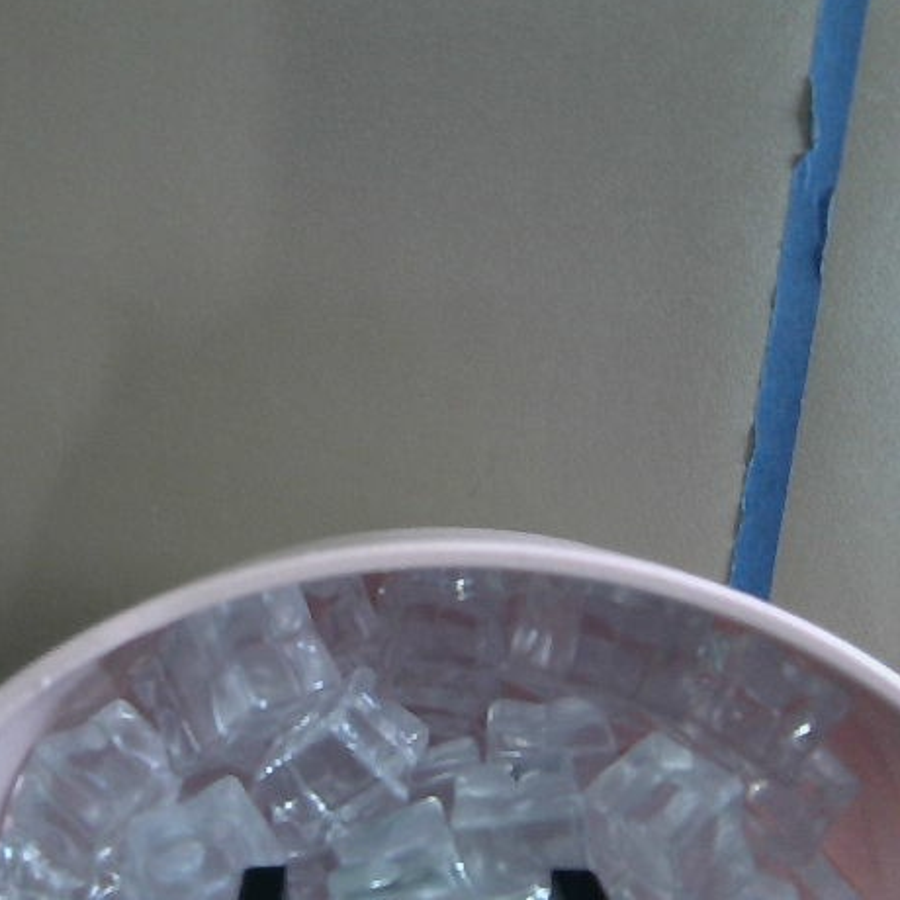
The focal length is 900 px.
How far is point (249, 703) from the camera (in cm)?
16.1
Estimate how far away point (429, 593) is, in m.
0.171
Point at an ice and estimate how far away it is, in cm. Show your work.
Position in the image: (335, 771)
Edge pixels: (275, 828), (407, 712)
Size in the image = sqrt((407 - 275)^2 + (828 - 712)^2) = 176 px
Real size ≈ 3.4 cm
Distance = focal length * real size / size in the image = 900 * 3.4 / 176 = 17.4 cm
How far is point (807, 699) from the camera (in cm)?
14.6
